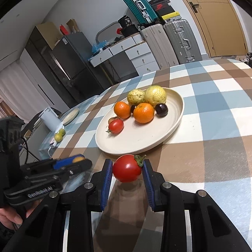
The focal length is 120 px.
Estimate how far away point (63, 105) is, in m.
2.894
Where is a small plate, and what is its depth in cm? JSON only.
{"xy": [71, 116], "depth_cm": 92.0}
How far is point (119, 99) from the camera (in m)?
0.420
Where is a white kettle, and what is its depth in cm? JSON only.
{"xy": [50, 119], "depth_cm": 96.4}
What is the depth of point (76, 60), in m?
1.668
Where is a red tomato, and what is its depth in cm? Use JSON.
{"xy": [127, 170], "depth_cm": 11.3}
